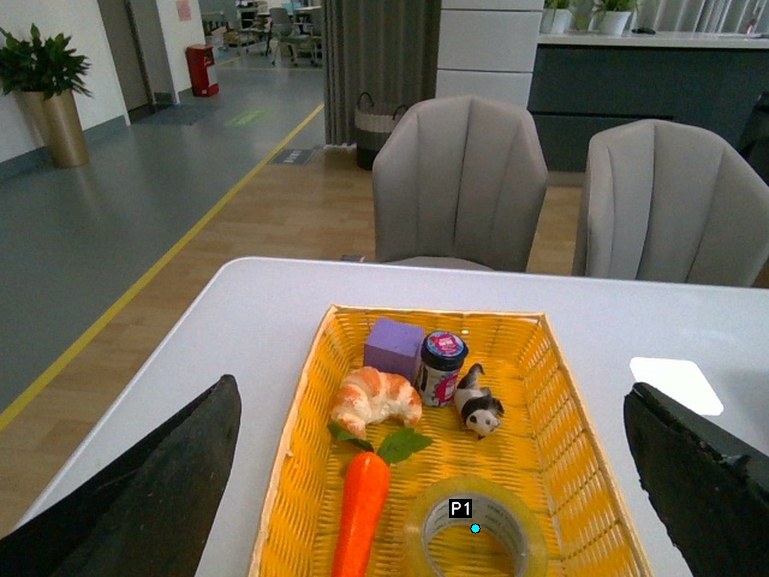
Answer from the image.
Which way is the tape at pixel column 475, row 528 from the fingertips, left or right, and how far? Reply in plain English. The TCP must translate sideways to align with the tape at pixel column 475, row 528, by 7.2 cm to the right.
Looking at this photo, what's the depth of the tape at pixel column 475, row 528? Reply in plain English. The image puts the tape at pixel column 475, row 528 at a depth of 41.9 cm.
